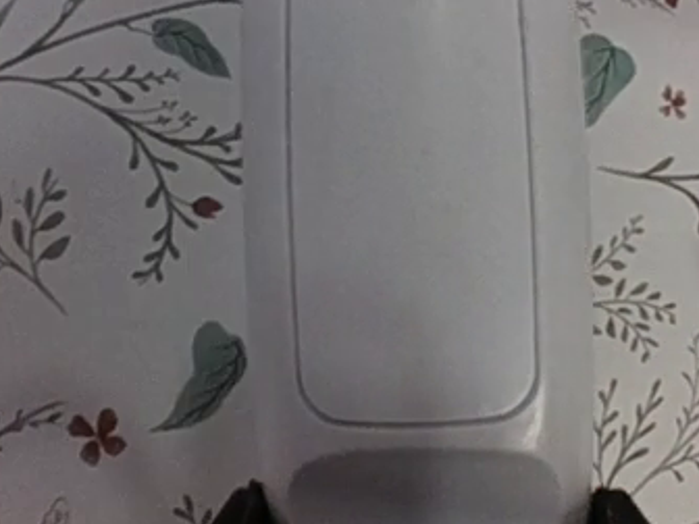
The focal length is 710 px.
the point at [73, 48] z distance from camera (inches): 6.3
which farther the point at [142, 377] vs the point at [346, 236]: point at [142, 377]
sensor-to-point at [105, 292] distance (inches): 6.1
